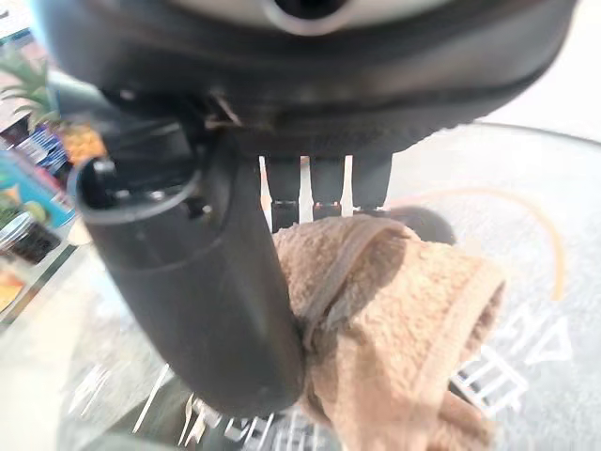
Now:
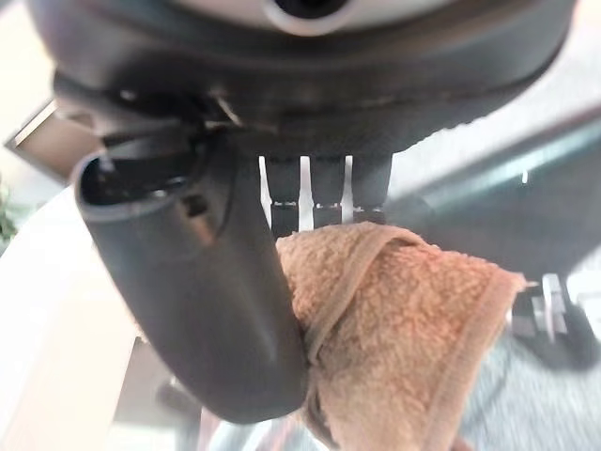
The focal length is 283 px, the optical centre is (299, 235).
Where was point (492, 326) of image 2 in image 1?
moved
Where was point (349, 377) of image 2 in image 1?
moved
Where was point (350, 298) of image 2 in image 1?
moved
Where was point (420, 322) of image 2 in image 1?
moved
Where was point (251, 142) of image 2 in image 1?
on the gripper
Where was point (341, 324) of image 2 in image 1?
moved
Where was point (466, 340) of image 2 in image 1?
moved
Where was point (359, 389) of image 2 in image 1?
moved
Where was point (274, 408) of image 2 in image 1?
on the gripper
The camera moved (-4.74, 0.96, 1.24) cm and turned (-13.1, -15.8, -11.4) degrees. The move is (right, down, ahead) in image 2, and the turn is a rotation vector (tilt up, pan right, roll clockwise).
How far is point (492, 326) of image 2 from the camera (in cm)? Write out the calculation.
Same point in image 1: it moved, so can't triangulate
Depth by eye ≈ 6.3 cm
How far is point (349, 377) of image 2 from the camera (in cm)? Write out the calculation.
Same point in image 1: it moved, so can't triangulate
Depth by eye ≈ 7.0 cm
